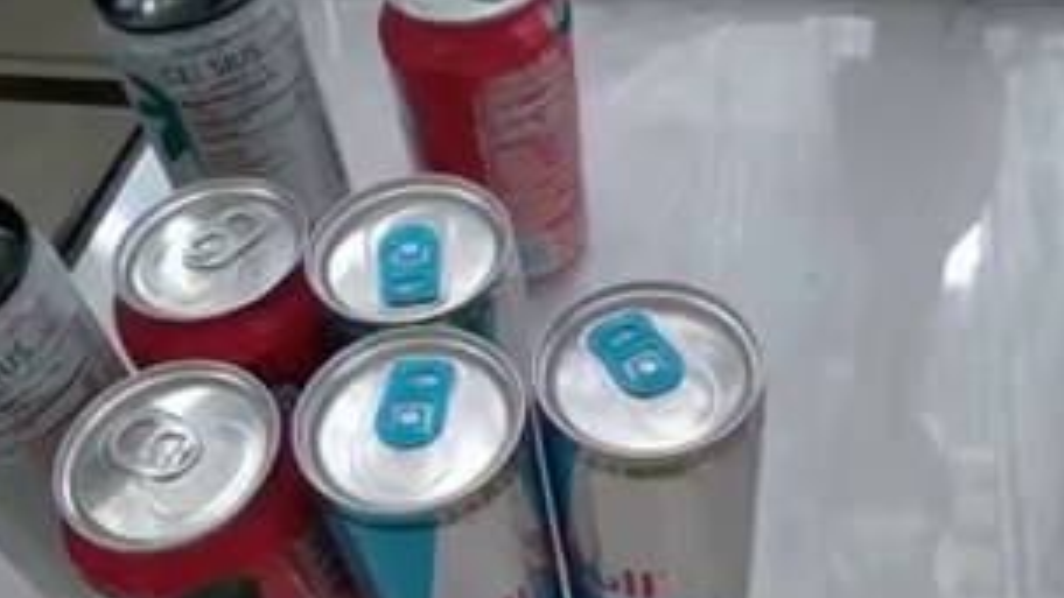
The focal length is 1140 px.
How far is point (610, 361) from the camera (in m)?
0.26
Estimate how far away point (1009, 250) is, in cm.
44.4
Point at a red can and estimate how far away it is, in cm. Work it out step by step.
Position in the image: (477, 15)
Edge pixels: (404, 114), (574, 96)
Apparent span = sqrt((574 - 404)^2 + (114 - 96)^2) = 171 px
Actual span ≈ 5.8 cm
Distance = focal length * actual span / apparent span = 1140 * 5.8 / 171 = 38.7 cm
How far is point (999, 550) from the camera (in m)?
0.37
